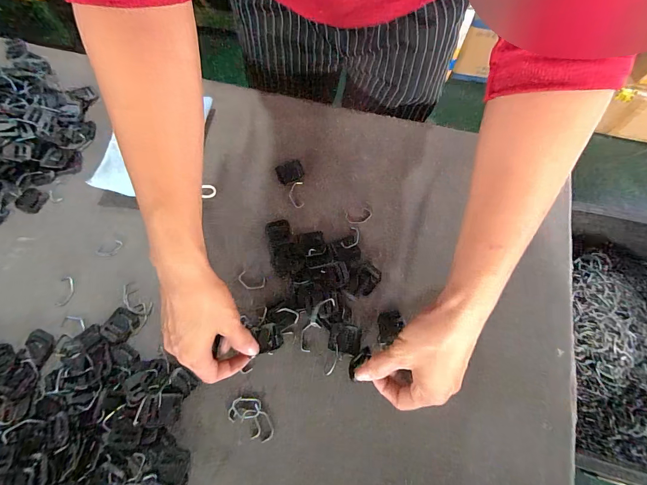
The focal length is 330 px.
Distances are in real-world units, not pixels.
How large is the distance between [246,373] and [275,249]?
0.139 metres

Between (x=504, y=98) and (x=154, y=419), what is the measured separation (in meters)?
0.418

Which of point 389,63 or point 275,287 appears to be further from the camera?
point 389,63

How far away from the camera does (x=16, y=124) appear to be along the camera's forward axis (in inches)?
17.16

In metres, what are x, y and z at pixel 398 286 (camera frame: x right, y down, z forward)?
(0.087, 0.051, 0.385)

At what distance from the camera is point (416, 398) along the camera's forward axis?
0.282 metres

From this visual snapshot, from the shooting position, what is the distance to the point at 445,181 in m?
0.426

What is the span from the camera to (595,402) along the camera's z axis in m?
0.438

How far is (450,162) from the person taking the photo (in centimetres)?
43.2

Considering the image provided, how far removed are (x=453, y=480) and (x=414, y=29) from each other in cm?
49.4

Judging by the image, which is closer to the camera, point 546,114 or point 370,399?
point 546,114

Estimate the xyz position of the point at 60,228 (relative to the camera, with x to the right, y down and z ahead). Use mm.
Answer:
(-327, -17, 418)

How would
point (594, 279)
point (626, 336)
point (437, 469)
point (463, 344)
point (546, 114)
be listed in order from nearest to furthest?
point (546, 114)
point (463, 344)
point (437, 469)
point (626, 336)
point (594, 279)

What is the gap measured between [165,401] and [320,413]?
0.155 meters

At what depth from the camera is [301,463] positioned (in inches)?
12.95

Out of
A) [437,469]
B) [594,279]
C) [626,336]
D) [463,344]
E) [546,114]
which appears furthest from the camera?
[594,279]

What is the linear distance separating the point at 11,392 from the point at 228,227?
0.269m

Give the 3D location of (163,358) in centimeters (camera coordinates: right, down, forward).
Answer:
(-16.5, 12.0, 34.7)

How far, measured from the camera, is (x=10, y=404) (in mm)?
334

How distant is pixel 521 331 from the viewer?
369mm

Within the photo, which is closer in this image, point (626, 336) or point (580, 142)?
point (580, 142)

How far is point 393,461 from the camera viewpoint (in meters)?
0.333

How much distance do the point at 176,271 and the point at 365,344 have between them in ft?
0.673
